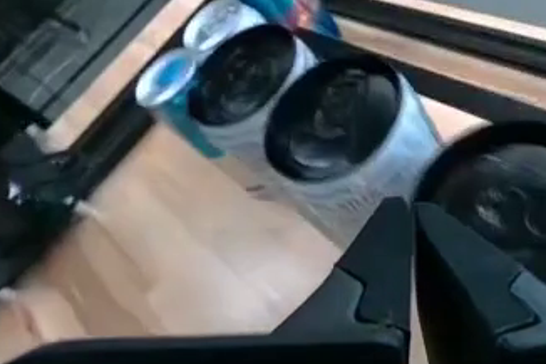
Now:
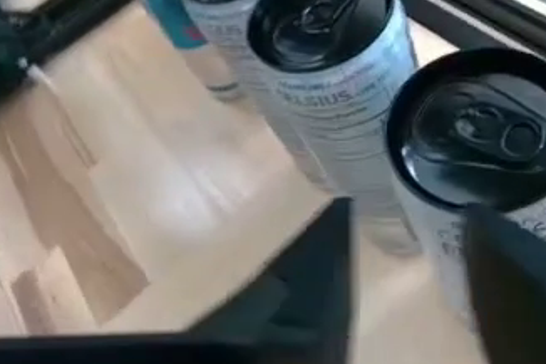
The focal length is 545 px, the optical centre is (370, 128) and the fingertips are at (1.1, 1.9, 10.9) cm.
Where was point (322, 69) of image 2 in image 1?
[344, 173]
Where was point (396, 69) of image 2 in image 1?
[418, 154]
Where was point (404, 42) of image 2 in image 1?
[421, 124]
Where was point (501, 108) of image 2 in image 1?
[523, 185]
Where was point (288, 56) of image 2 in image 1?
[308, 165]
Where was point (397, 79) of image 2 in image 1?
[421, 165]
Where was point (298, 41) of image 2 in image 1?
[315, 148]
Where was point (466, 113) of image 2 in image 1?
[488, 197]
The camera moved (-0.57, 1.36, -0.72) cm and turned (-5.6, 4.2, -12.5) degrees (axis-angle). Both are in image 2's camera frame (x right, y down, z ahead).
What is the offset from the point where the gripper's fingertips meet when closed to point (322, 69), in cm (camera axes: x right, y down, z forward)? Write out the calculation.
Match in image 1: (344, 173)
Lens distortion: small
Corrected for the turn = (344, 173) rotated by (5.6, -4.2, 12.5) degrees = (301, 109)
Shift in y = 109 - 69 = 40 px
Pixels from centre = 109 - 128 = -19 px
Depth = (focal length * move down - pixels from centre * move ahead) / shift = (545 * 1.36 - (-19) * (-0.72)) / 40 = (741.2 - 13.68) / 40 = 727.52 / 40 = 18.2 cm
Right of the camera = (x - centre x) * depth / focal length = (322 - 370) * 18.2 / 545 = -1.6 cm
Down from the camera = (y - centre y) * depth / focal length = (69 - 128) * 18.2 / 545 = -2.0 cm
From the fingertips = (right, down, depth) - fingertips = (-1.6, -2.0, 18.2) - (1.1, 1.9, 10.9) = (-2.7, -3.9, 7.3) cm
Is that point where the fingertips would close? no
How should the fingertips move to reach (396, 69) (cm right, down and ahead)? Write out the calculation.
Match in image 1: (418, 154)
Lens distortion: small
Corrected for the turn = (418, 154) rotated by (5.6, -4.2, 12.5) degrees = (377, 106)
Shift in y = 106 - 69 = 37 px
Pixels from centre = 106 - 128 = -22 px
Depth = (focal length * move down - pixels from centre * move ahead) / shift = (545 * 1.36 - (-22) * (-0.72)) / 37 = (741.2 - 15.84) / 37 = 725.36 / 37 = 19.6 cm
Right of the camera = (x - centre x) * depth / focal length = (396 - 370) * 19.6 / 545 = 0.9 cm
Down from the camera = (y - centre y) * depth / focal length = (69 - 128) * 19.6 / 545 = -2.1 cm
From the fingertips = (right, down, depth) - fingertips = (0.9, -2.1, 19.6) - (1.1, 1.9, 10.9) = (-0.2, -4.0, 8.7) cm
Is that point where the fingertips would close? no
